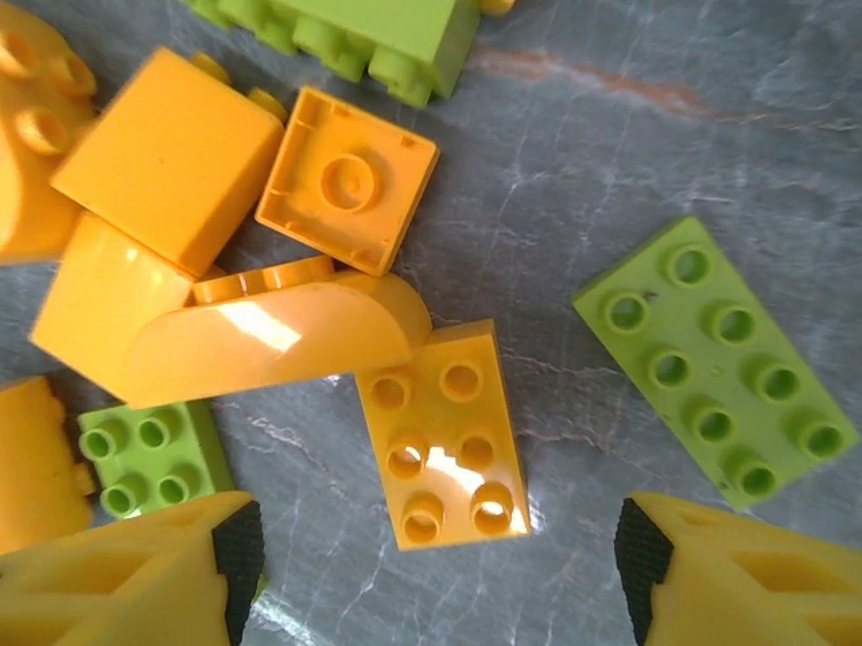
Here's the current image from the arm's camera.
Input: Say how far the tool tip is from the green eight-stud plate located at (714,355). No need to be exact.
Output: 7 cm.
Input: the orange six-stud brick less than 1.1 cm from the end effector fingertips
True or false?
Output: False.
